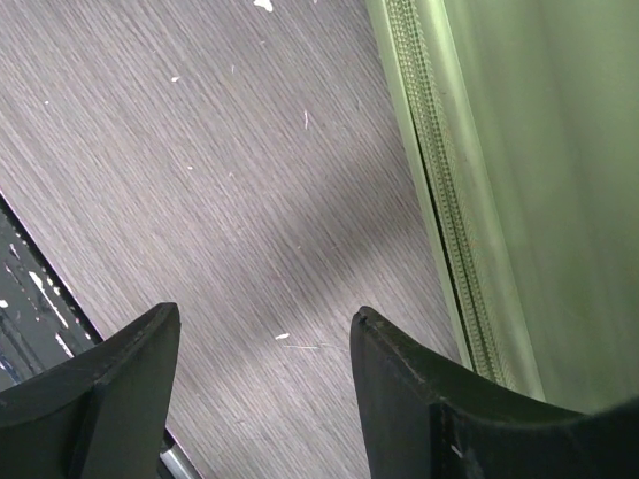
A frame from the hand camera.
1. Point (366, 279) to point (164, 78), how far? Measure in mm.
159 millimetres
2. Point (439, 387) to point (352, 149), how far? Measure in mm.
204 millimetres
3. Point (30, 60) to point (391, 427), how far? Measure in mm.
286 millimetres
